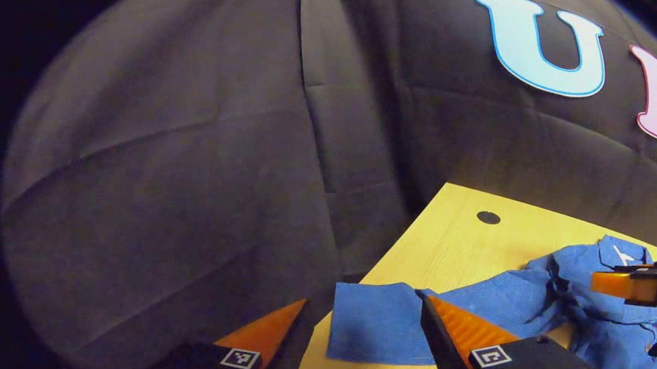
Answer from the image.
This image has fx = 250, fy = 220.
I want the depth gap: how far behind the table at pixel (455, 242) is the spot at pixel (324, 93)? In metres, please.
0.227 metres.
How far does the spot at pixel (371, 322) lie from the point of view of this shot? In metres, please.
0.248 metres.
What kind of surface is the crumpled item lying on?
It is lying on a light yellow, wood-look tabletop.
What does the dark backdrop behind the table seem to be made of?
Fabric or cloth
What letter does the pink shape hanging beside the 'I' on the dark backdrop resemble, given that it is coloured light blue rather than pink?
U
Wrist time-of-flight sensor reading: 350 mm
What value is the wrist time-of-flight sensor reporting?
350 mm
